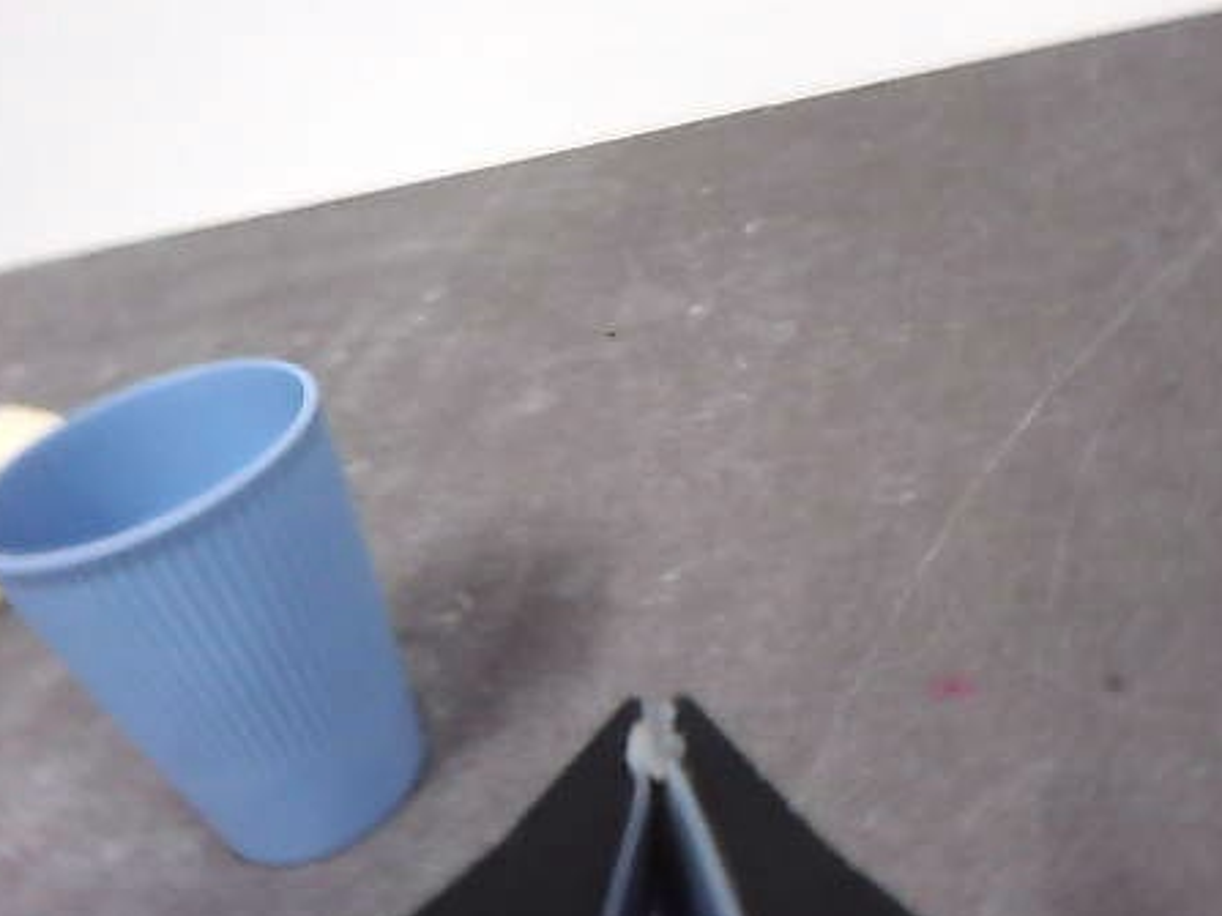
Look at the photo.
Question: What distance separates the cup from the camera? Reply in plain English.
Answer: In this image, the depth of the cup is roughly 26.1 centimetres.

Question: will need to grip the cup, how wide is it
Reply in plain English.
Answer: The physical width of the cup comes out to 6.9 centimetres.

